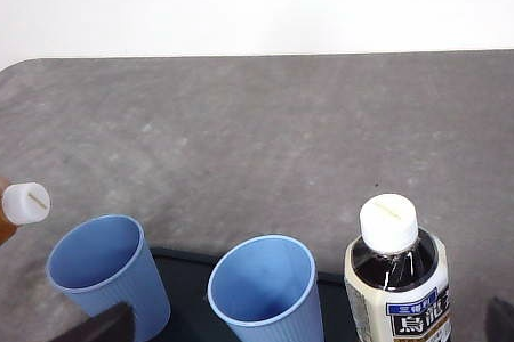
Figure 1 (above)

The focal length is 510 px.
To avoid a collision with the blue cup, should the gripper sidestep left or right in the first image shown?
Right.
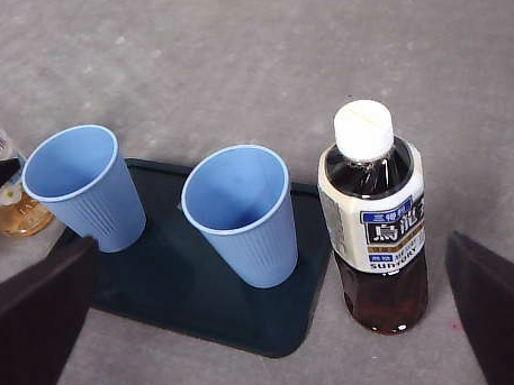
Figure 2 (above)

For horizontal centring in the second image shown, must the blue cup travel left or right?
Right.
